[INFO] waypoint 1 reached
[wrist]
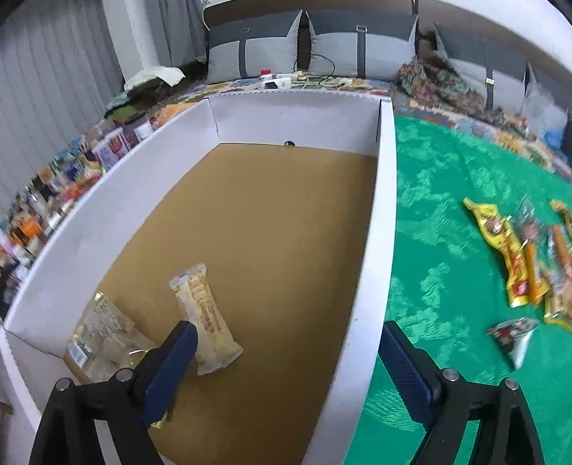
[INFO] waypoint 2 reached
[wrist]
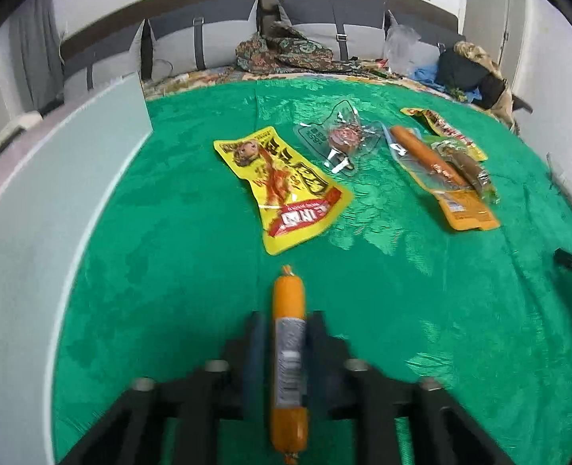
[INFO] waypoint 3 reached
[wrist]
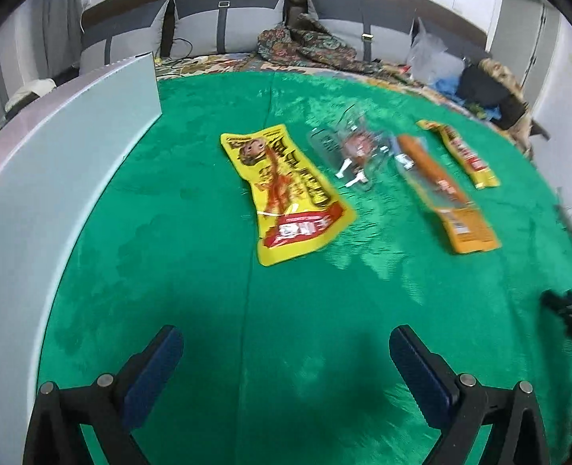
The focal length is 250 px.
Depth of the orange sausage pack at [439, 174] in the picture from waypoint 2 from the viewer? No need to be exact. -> about 21 cm
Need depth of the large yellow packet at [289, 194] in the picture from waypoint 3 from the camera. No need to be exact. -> about 17 cm
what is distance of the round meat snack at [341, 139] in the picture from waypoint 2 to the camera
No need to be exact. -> about 21 cm
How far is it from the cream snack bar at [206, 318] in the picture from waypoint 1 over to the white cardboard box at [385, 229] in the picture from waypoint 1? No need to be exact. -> about 16 cm
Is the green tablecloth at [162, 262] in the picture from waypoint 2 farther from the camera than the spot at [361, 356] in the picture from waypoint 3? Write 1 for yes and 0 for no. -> 1
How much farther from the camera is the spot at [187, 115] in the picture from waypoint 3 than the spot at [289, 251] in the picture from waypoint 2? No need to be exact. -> 12 cm
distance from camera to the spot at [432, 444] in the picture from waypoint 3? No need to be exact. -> about 8 cm
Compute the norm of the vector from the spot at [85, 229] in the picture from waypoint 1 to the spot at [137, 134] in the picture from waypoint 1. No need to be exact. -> about 56 cm
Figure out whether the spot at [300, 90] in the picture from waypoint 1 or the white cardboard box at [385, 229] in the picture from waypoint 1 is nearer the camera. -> the white cardboard box at [385, 229] in the picture from waypoint 1
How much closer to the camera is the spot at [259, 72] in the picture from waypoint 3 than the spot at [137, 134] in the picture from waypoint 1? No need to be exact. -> 21 cm
